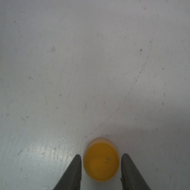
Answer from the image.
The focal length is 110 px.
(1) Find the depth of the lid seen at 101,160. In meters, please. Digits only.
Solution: 0.089
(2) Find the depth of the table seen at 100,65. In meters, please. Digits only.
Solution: 0.121
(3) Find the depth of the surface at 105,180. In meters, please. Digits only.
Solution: 0.086
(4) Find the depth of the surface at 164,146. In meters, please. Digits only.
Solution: 0.105
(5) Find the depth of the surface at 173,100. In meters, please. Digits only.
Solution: 0.113
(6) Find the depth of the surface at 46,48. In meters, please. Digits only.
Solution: 0.126
